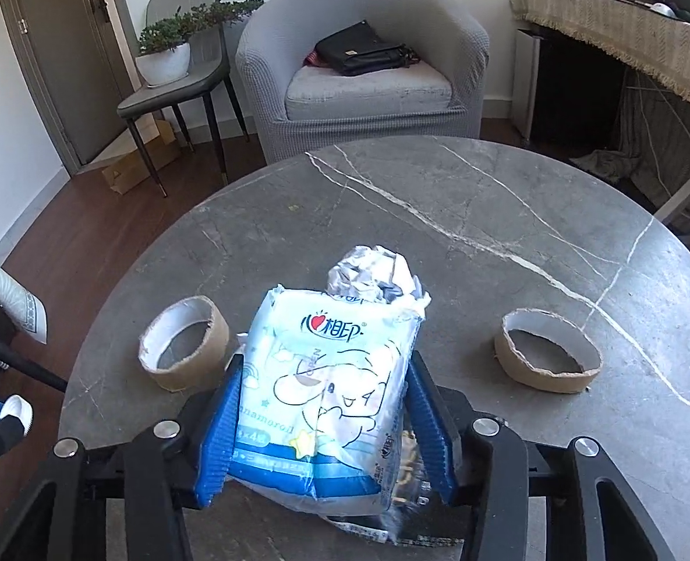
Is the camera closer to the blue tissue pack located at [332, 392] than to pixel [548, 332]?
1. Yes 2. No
1
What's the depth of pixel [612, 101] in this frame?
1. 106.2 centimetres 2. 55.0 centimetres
1
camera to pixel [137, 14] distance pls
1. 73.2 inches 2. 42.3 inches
2
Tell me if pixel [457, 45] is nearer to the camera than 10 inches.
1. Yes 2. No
2
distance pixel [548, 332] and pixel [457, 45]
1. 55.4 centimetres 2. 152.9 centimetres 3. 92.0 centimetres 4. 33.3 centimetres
3
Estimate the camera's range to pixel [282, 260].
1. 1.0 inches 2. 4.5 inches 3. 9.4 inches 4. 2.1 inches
3
